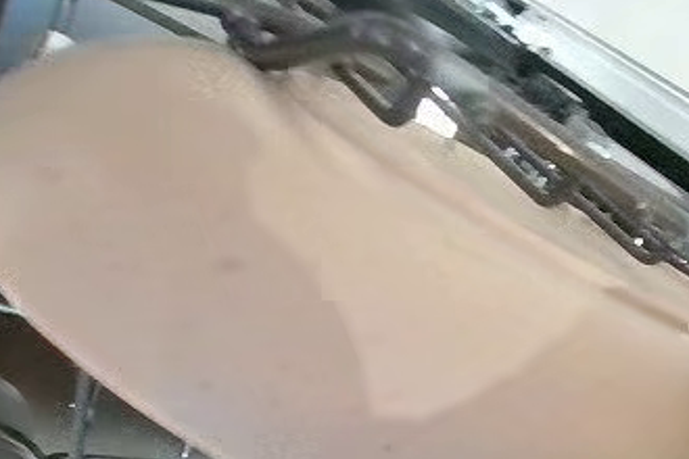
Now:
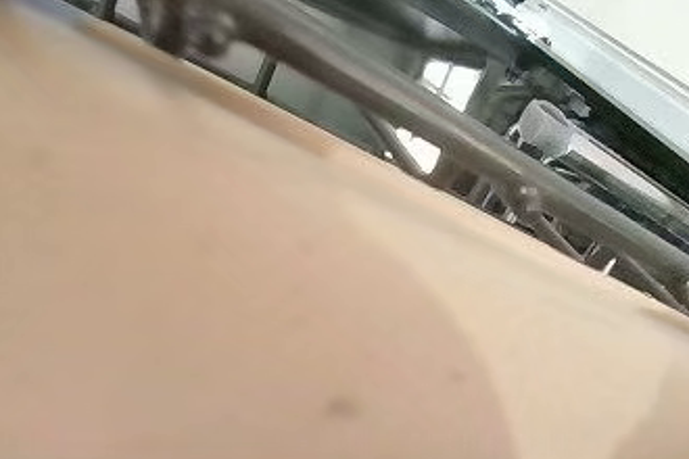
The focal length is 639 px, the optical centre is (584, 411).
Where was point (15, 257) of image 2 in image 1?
[319, 243]
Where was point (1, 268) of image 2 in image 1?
[311, 250]
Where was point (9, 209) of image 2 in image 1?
[312, 210]
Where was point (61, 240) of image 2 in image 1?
[346, 231]
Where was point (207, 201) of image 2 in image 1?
[434, 202]
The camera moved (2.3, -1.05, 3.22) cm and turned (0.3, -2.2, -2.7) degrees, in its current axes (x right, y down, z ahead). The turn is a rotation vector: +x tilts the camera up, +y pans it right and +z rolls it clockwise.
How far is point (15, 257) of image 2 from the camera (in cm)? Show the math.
Same point in image 1: (319, 243)
Lens distortion: small
Corrected for the turn = (319, 243) rotated by (-0.3, 2.2, 2.7) degrees = (356, 237)
Disparity in x = 356 - 15 = 341 px
Pixels from centre = 356 - 584 = -228 px
Depth = (focal length * move right - pixels from centre * move ahead) / disparity = (639 * 2.3 - (-228) * 3.22) / 341 = (1469.7 - (-734.16)) / 341 = 2203.86 / 341 = 6.5 cm
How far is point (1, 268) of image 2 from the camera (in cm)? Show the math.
Same point in image 1: (311, 250)
Lens distortion: small
Corrected for the turn = (311, 250) rotated by (-0.3, 2.2, 2.7) degrees = (348, 244)
Disparity in x = 348 - 1 = 347 px
Pixels from centre = 348 - 584 = -236 px
Depth = (focal length * move right - pixels from centre * move ahead) / disparity = (639 * 2.3 - (-236) * 3.22) / 347 = (1469.7 - (-759.92)) / 347 = 2229.62 / 347 = 6.4 cm
